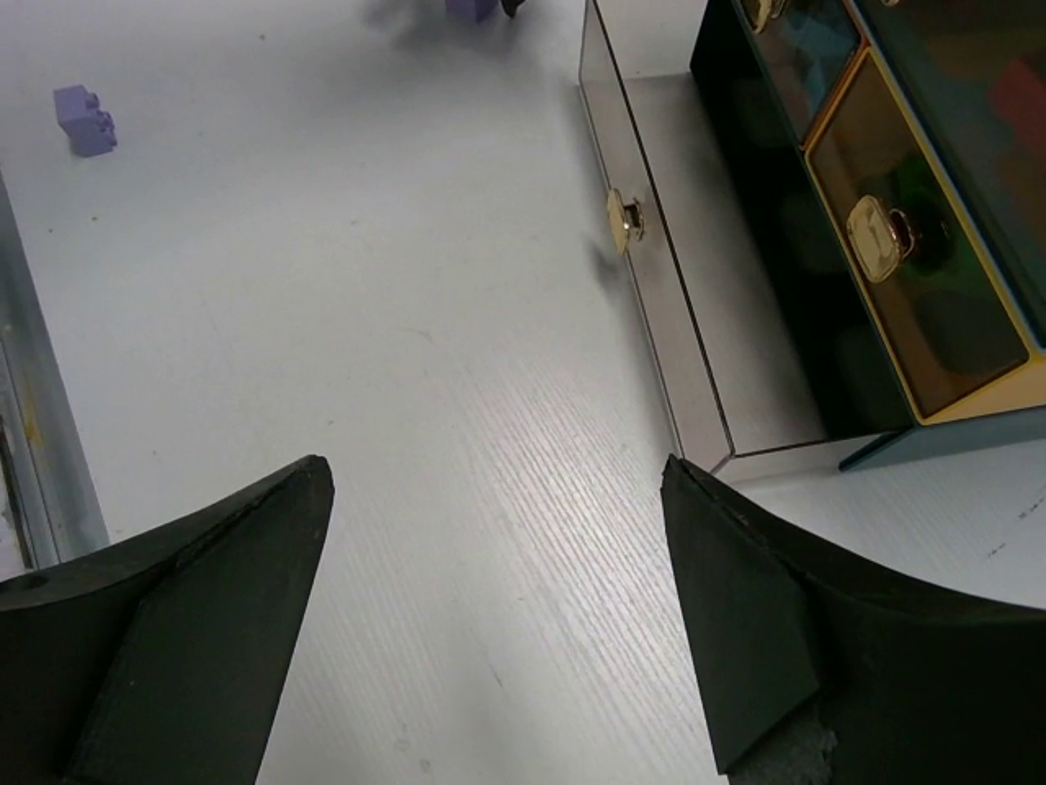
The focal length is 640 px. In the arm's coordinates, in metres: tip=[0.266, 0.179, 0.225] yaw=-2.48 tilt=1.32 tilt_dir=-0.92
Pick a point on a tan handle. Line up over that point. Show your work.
Tan handle: at (626, 216)
Spot straight below the gripper: (496, 599)
Gap right in the picture ≈ 0.071 m
Gap up in the picture ≈ 0.212 m
Picture right, in the arm's axes = (cos(yaw), sin(yaw)) = (cos(-2.48), sin(-2.48)) = (-0.789, -0.614)
Picture up, in the arm's axes = (-sin(yaw), cos(yaw)) = (0.614, -0.789)
Move = gap right × picture right + gap up × picture up = 0.071 × (-0.789, -0.614) + 0.212 × (0.614, -0.789) = (0.074, -0.211) m
Target = tip + move = (0.266, 0.179) + (0.074, -0.211) = (0.340, -0.032) m
Distance to move = √(0.074² + (-0.211)²) = 0.224 m
Already lined up (within 0.02 m)? 0.224 ≥ 0.02, so no
